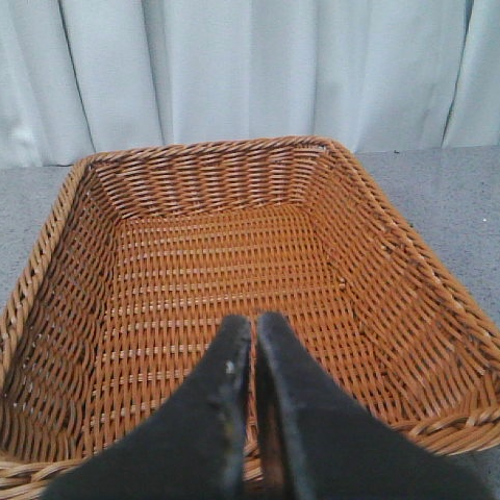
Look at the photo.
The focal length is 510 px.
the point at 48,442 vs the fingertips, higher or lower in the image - Lower.
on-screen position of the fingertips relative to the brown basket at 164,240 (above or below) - Below.
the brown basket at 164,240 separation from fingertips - 33 cm.
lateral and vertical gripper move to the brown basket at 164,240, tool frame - 7 cm to the left, 9 cm down.
